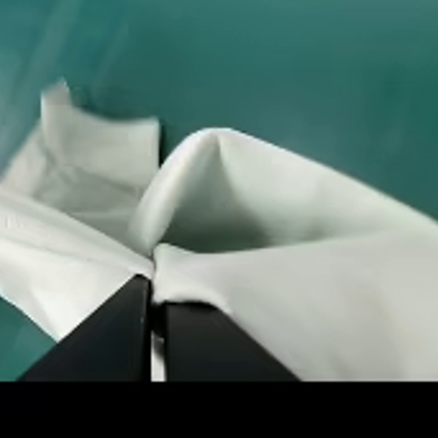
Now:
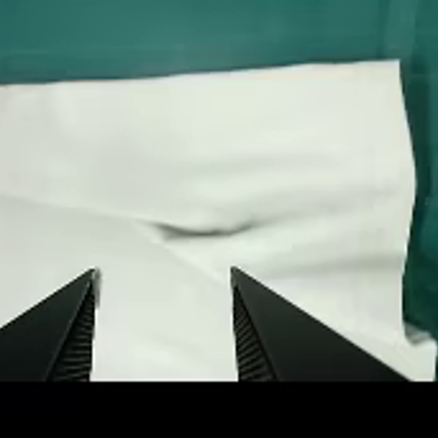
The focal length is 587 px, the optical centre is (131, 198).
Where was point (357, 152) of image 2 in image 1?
out of view
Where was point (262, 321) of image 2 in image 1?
on the gripper
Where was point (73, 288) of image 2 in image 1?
on the gripper
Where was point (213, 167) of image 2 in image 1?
out of view
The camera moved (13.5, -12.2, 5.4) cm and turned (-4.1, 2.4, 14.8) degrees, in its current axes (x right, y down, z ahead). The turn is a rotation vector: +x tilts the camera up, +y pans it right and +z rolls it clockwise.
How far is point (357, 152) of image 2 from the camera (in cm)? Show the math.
Match in image 1: out of view, so can't triangulate
Depth by eye ≈ 31.0 cm
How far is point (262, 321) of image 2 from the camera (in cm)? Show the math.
Match in image 1: it moves with the camera, so can't triangulate
Depth by eye ≈ 13.6 cm
